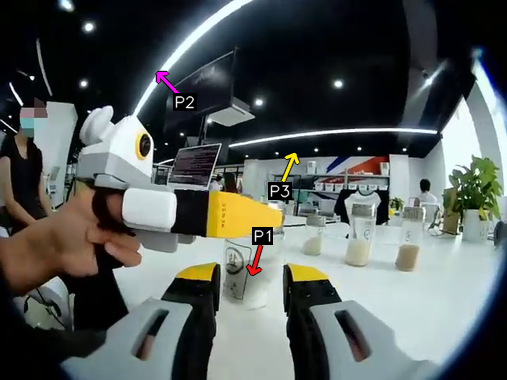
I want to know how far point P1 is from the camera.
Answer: 0.11 m.
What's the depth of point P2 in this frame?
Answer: 1.76 m.
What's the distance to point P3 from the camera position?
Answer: 5.55 m.
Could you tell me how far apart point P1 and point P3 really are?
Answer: 5.78 m.
